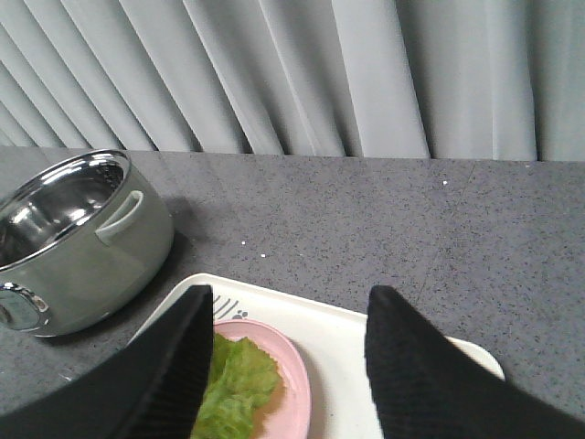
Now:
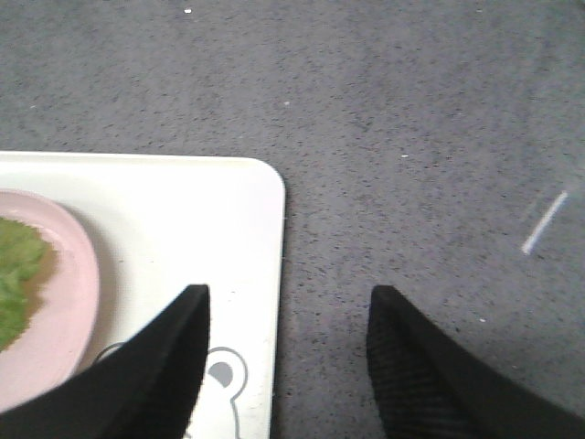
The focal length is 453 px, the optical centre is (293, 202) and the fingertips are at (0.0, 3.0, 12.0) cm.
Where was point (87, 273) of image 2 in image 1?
[301, 415]
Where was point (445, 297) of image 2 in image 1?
out of view
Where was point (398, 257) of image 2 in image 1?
out of view
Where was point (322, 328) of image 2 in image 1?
out of view
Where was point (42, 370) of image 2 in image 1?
out of view
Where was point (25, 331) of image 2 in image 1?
out of view
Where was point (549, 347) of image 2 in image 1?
out of view
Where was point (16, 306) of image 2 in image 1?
[244, 429]
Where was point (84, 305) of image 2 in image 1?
[294, 438]
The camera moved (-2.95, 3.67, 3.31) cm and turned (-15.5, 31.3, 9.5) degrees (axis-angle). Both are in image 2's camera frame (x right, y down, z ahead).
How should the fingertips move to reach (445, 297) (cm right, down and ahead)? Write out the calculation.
Match in image 1: out of view, so can't triangulate
Depth ≈ 31.7 cm
Right of the camera = (x - centre x) × depth / focal length = (445 - 293) × 31.7 / 453 = 10.6 cm
Down from the camera = (y - centre y) × depth / focal length = (297 - 202) × 31.7 / 453 = 6.6 cm
From the fingertips = (right, down, depth) - fingertips = (10.6, 6.6, 31.7) - (0.0, 3.0, 12.0) = (10.6, 3.6, 19.7) cm
Between the fingers? no
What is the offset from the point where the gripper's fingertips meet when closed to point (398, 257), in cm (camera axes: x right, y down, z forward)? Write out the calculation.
Match in image 1: out of view, so can't triangulate
Depth ≈ 33.5 cm
Right of the camera = (x - centre x) × depth / focal length = (398 - 293) × 33.5 / 453 = 7.8 cm
Down from the camera = (y - centre y) × depth / focal length = (257 - 202) × 33.5 / 453 = 4.1 cm
From the fingertips = (right, down, depth) - fingertips = (7.8, 4.1, 33.5) - (0.0, 3.0, 12.0) = (7.8, 1.1, 21.5) cm
Between the fingers? no
